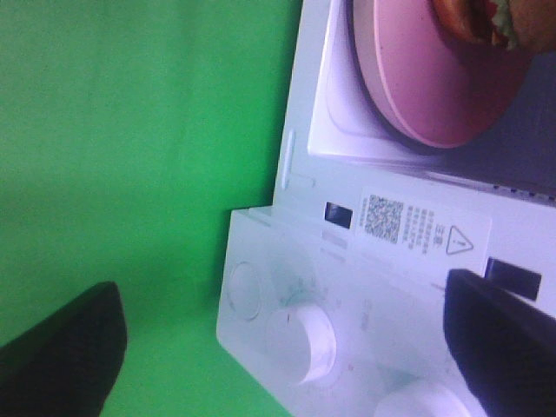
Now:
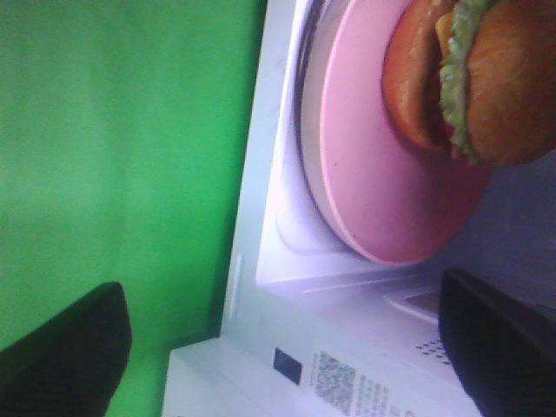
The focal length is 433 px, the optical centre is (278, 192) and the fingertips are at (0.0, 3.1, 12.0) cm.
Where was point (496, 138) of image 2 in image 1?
[536, 16]
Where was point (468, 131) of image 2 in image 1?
[510, 10]
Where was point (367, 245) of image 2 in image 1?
[411, 124]
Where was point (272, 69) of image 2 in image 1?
out of view
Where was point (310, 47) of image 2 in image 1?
out of view
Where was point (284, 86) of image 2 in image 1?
out of view
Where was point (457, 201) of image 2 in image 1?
[491, 101]
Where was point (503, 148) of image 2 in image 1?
[542, 27]
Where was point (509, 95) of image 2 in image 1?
out of view
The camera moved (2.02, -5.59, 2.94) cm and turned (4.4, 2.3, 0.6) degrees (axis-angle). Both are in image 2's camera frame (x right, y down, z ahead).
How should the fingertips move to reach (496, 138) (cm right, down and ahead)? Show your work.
In image 1: (536, 16)
Lens distortion: small
Without the rotation = (536, 16) rotated by (-4.4, -2.3, -0.6) degrees = (505, 55)
Parallax in y = 55 - 138 = -83 px
Pixels from centre = 55 - 192 = -137 px
Depth = (focal length * move down - pixels from centre * move ahead) / parallax = (433 * (-5.59) - (-137) * 2.94) / (-83) = (-2420.47 - (-402.78)) / (-83) = -2017.69 / (-83) = 24.3 cm
Right of the camera = (x - centre x) * depth / focal length = (496 - 278) * 24.3 / 433 = 12.2 cm
Down from the camera = (y - centre y) * depth / focal length = (138 - 192) * 24.3 / 433 = -3.0 cm
Offset = (right, down, depth) - fingertips = (12.2, -3.0, 24.3) - (0.0, 3.1, 12.0) = (12.2, -6.1, 12.3) cm
Between the fingers? no
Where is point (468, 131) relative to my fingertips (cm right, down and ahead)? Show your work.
In image 1: (510, 10)
Lens distortion: small
Without the rotation = (510, 10) rotated by (-4.4, -2.3, -0.6) degrees = (480, 49)
Parallax in y = 49 - 131 = -82 px
Pixels from centre = 49 - 192 = -143 px
Depth = (focal length * move down - pixels from centre * move ahead) / parallax = (433 * (-5.59) - (-143) * 2.94) / (-82) = (-2420.47 - (-420.42)) / (-82) = -2000.05 / (-82) = 24.4 cm
Right of the camera = (x - centre x) * depth / focal length = (468 - 278) * 24.4 / 433 = 10.7 cm
Down from the camera = (y - centre y) * depth / focal length = (131 - 192) * 24.4 / 433 = -3.4 cm
Offset = (right, down, depth) - fingertips = (10.7, -3.4, 24.4) - (0.0, 3.1, 12.0) = (10.7, -6.5, 12.4) cm
Between the fingers? no
